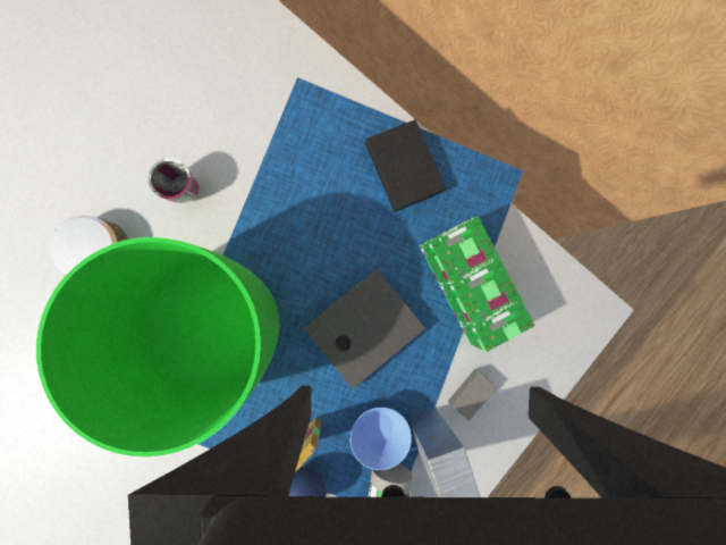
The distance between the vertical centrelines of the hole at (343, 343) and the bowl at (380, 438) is 5 inches.
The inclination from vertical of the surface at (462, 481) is 90°.
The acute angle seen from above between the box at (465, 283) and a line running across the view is 63°.
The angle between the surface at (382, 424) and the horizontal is 0°.
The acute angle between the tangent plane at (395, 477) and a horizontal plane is 89°.
